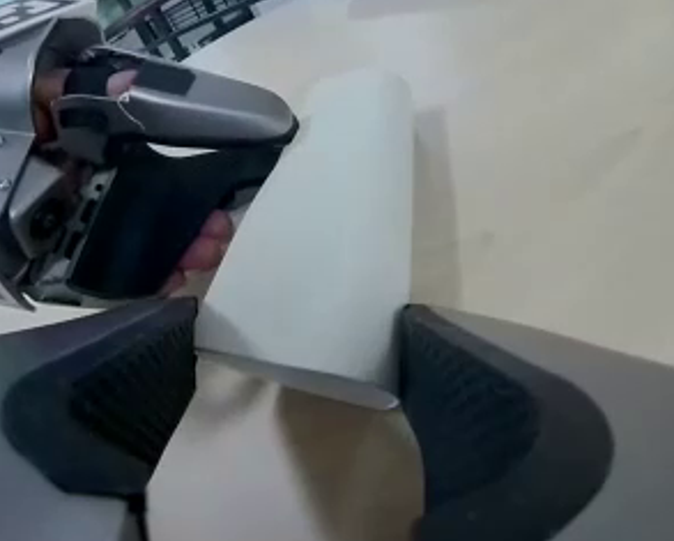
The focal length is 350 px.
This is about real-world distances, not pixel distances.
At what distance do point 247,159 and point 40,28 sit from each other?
4.52 inches

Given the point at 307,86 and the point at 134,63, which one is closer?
the point at 134,63

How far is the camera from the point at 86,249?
5.09 inches

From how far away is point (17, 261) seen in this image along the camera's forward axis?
0.10 m

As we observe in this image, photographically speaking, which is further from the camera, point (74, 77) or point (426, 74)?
point (426, 74)

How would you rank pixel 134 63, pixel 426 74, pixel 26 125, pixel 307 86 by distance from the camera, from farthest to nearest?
pixel 307 86 > pixel 426 74 > pixel 134 63 > pixel 26 125

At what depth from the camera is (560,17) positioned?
197mm

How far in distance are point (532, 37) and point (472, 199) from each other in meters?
0.16

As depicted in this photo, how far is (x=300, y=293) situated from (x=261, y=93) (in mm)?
99

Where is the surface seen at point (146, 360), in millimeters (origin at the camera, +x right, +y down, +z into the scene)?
(-40, 22, 73)

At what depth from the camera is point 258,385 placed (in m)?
0.14

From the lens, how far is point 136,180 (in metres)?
0.14

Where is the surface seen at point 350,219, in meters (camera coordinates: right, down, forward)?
(0.004, -0.015, 0.107)

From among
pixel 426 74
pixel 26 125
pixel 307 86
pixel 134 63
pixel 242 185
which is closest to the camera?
pixel 26 125

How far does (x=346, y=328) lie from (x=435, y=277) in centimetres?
5.7

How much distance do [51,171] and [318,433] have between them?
0.435 ft

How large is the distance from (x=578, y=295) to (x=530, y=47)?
0.603 ft

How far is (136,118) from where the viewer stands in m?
0.12

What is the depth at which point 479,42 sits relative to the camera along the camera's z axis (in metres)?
0.22

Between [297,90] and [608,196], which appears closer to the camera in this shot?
[608,196]

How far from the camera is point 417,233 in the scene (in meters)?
0.15

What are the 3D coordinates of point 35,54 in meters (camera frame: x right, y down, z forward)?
(-0.117, -0.073, 0.086)

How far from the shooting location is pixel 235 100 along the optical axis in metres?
0.13
